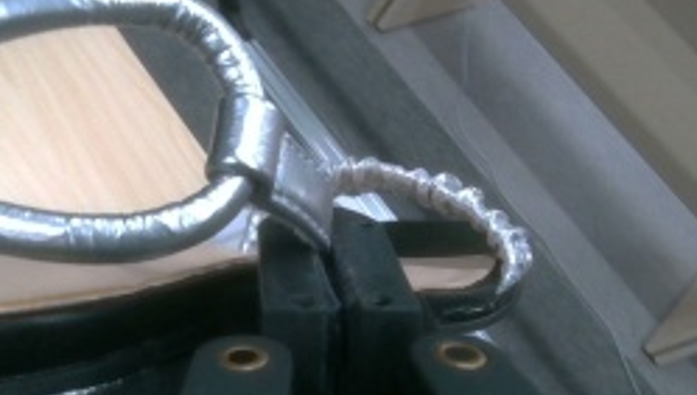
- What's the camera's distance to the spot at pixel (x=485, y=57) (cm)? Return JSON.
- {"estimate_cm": 175}
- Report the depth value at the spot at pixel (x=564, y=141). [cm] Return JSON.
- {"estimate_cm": 171}
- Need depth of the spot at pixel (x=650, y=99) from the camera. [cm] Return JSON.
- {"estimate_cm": 137}
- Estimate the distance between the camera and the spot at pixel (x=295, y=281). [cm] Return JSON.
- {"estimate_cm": 9}
